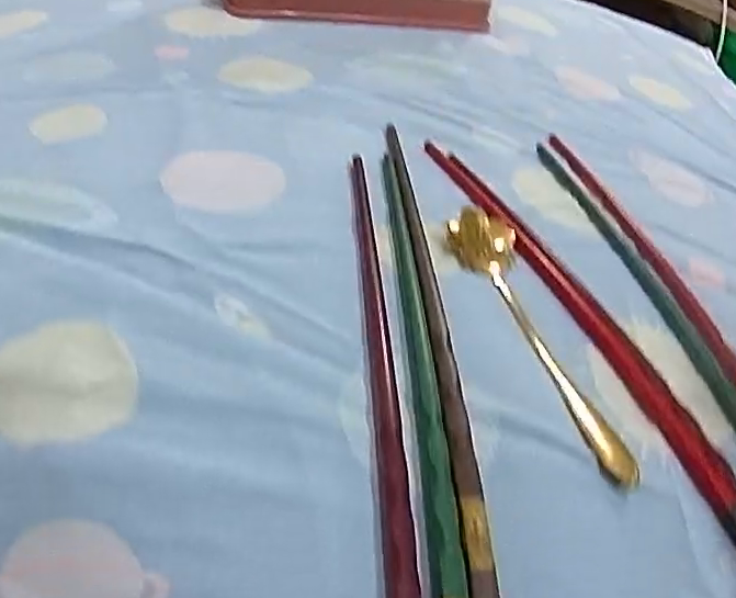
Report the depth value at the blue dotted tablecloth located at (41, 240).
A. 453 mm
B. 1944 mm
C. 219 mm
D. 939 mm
C. 219 mm

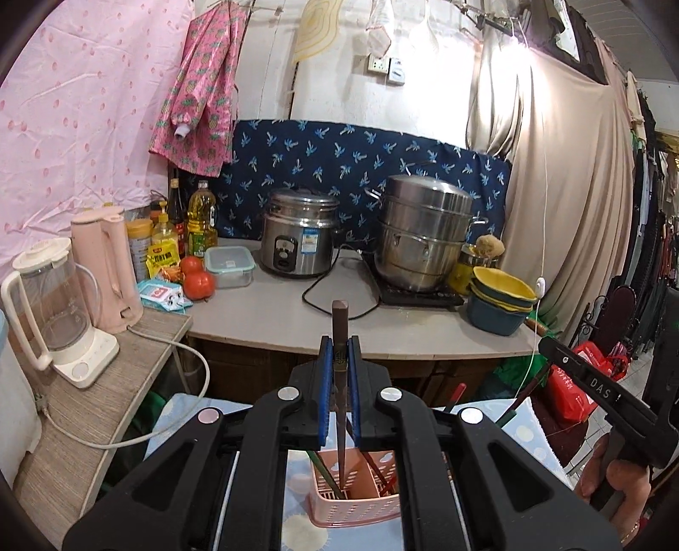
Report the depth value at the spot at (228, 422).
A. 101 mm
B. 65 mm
B. 65 mm

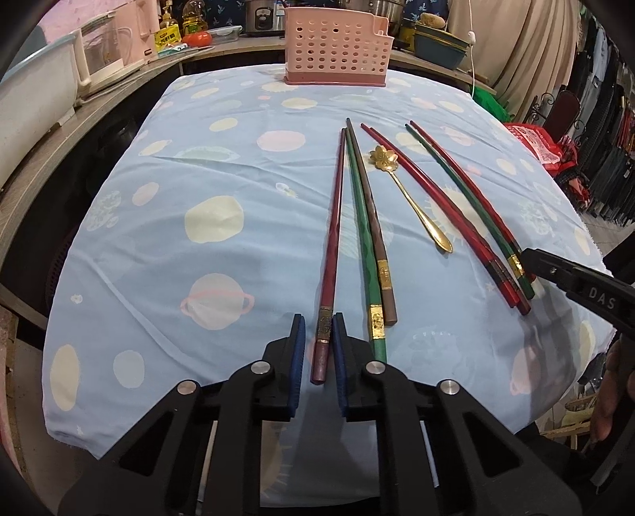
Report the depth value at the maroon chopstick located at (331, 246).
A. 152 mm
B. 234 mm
A. 152 mm

